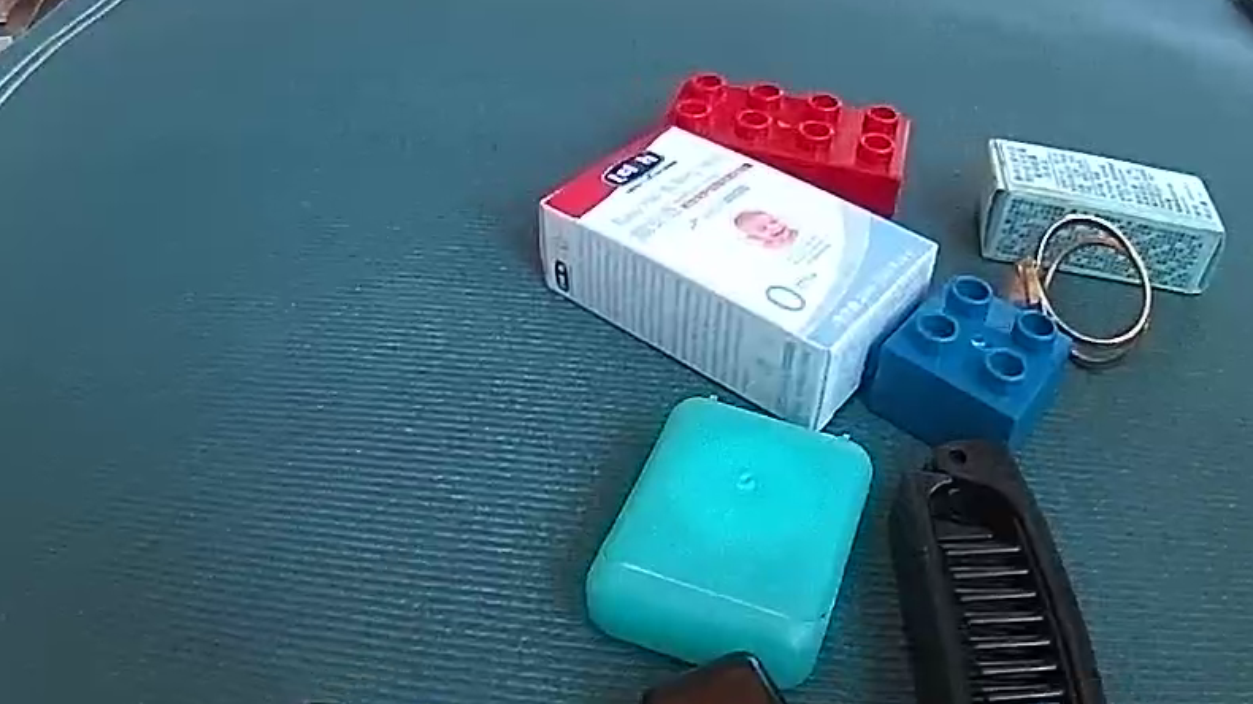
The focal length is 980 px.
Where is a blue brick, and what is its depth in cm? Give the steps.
Location: (971, 355)
Edge pixels: (896, 330), (1041, 411)
Size in pixels = √((1041 - 896)² + (411 - 330)²) = 166 px
True size ≈ 3.3 cm
Distance from the camera = focal length · true size / size in pixels = 980 · 3.3 / 166 = 19.5 cm
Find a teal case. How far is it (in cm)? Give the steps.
Location: (733, 538)
Edge pixels: (622, 504), (843, 574)
Size in pixels = √((843 - 622)² + (574 - 504)²) = 232 px
True size ≈ 3.8 cm
Distance from the camera = focal length · true size / size in pixels = 980 · 3.8 / 232 = 16.1 cm
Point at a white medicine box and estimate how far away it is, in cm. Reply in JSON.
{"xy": [741, 268], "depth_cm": 19.1}
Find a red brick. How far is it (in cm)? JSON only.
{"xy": [797, 133], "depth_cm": 23.4}
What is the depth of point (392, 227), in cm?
24.1
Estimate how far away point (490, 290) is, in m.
0.224
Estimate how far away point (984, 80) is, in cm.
31.2
